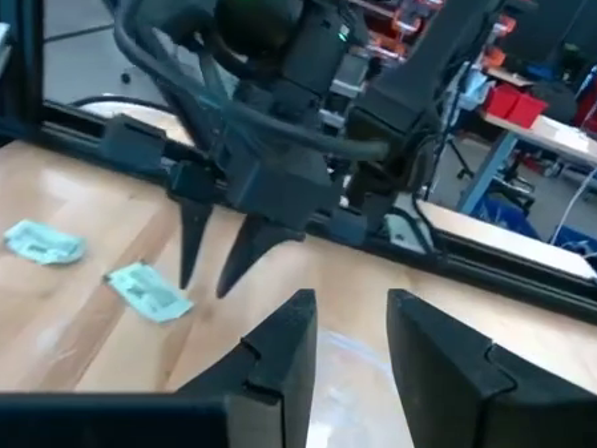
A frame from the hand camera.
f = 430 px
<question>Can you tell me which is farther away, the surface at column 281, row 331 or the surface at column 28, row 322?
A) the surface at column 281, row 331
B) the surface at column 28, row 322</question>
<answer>B)</answer>
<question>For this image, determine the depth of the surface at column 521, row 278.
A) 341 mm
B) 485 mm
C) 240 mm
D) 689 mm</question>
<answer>B)</answer>
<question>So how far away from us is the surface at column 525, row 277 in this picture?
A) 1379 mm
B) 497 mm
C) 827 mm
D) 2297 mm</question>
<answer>B)</answer>
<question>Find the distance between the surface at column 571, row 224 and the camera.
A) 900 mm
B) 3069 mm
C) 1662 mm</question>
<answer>B)</answer>
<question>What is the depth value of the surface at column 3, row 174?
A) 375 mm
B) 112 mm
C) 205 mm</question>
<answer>A)</answer>
